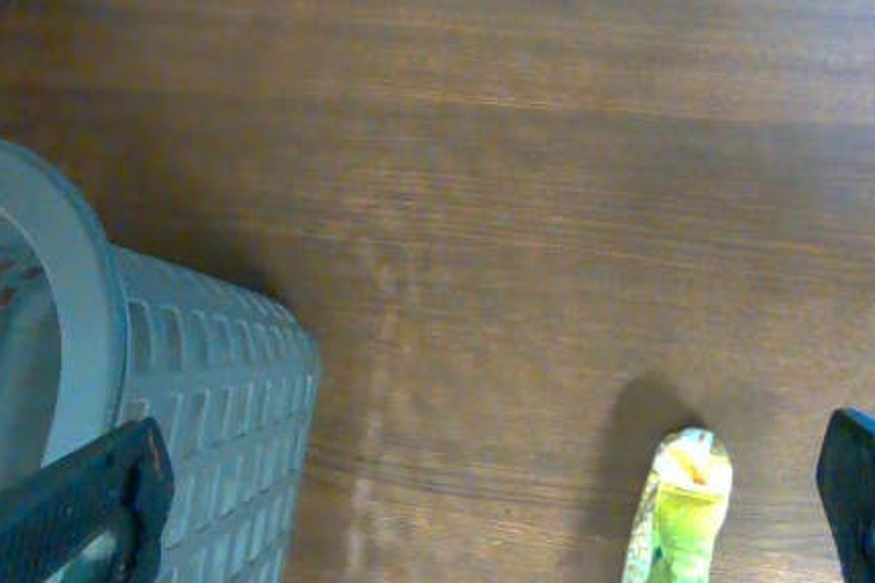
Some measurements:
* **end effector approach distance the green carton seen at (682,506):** 20.1 centimeters
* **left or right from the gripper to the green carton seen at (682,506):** right
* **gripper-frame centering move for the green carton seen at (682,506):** right by 10.6 centimeters, down by 24.8 centimeters
